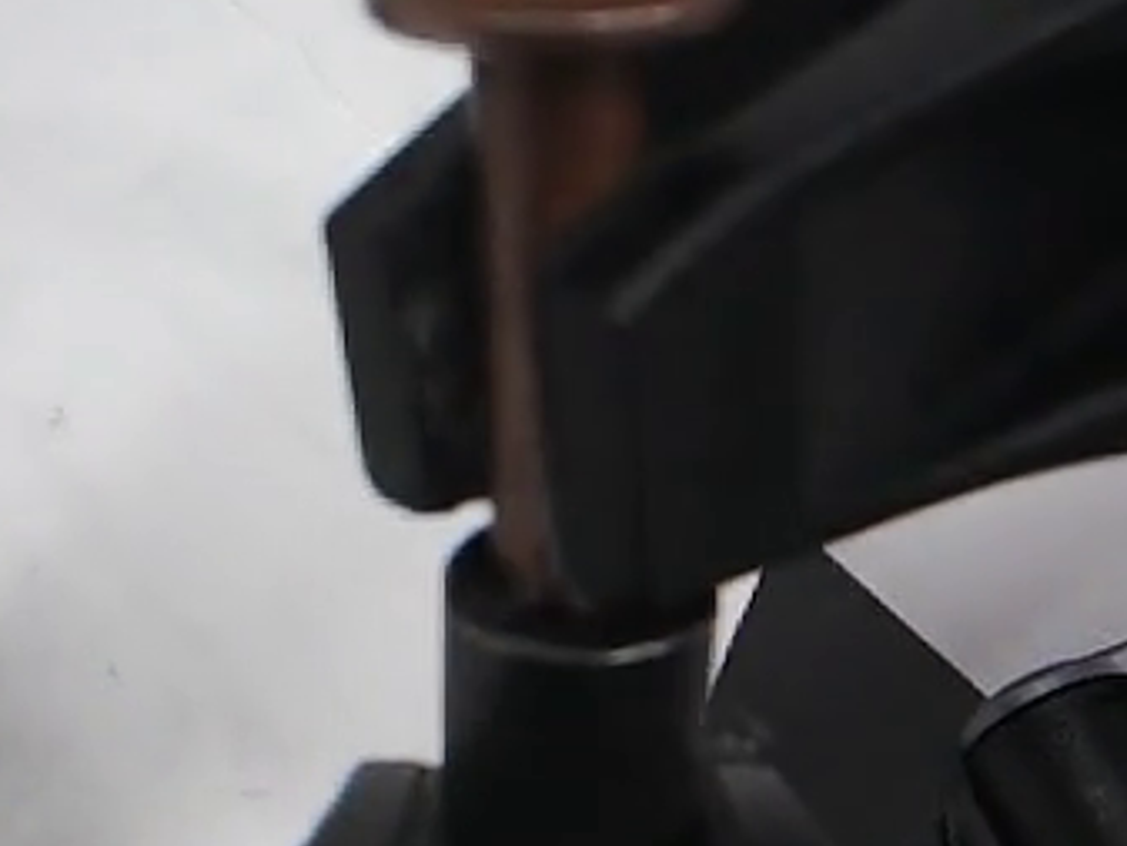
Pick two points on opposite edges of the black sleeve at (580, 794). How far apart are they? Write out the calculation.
Real size ≈ 1.7 cm
Edge pixels: (444, 789), (698, 799)
Size in the image = √((698 - 444)² + (799 - 789)²) = 254 px
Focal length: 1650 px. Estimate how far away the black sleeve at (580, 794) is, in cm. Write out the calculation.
Depth = focal length × real size / size in the image = 1650 × 1.7 / 254 = 11.0 cm
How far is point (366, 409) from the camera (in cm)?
9.9
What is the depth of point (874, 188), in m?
0.093
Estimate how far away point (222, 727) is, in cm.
47.7
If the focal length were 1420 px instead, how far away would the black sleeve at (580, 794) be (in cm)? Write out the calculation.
Depth = focal length × real size / size in the image = 1420 × 1.7 / 254 = 9.5 cm
